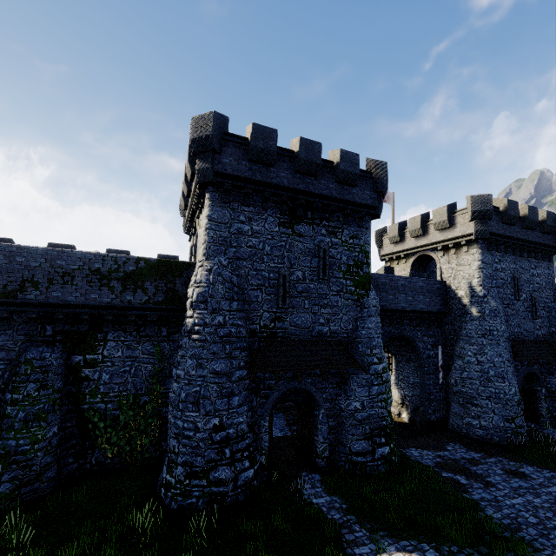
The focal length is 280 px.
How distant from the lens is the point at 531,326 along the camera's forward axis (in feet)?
72.2

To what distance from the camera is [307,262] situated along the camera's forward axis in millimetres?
15023

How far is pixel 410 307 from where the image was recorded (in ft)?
69.5

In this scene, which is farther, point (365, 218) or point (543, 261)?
point (543, 261)

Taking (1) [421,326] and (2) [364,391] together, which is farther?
(1) [421,326]

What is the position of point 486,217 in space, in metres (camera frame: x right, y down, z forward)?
(15.22, -4.40, 20.25)

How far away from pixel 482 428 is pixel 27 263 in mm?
27990

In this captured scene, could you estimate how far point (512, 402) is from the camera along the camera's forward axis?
60.6ft

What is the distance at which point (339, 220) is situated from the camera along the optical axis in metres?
16.1

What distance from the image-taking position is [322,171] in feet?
50.6

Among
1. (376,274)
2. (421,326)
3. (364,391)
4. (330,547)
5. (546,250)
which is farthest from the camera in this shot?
(546,250)

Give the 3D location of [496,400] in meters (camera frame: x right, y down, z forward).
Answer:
(14.64, 8.24, 18.62)

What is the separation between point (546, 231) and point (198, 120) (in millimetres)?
27794

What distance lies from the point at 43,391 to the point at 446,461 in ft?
67.1

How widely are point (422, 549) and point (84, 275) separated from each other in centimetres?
1727

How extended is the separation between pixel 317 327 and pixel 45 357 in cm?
1269

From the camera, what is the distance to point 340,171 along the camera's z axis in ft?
50.2

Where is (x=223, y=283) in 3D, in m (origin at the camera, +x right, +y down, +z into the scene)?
(-2.50, 0.26, 12.81)

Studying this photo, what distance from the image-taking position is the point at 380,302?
20.1 meters

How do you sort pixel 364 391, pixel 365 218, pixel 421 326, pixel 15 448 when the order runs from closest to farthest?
pixel 15 448, pixel 364 391, pixel 365 218, pixel 421 326

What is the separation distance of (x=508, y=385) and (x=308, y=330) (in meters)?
15.1

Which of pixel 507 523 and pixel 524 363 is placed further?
pixel 524 363

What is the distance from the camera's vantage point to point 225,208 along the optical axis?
13.6 meters
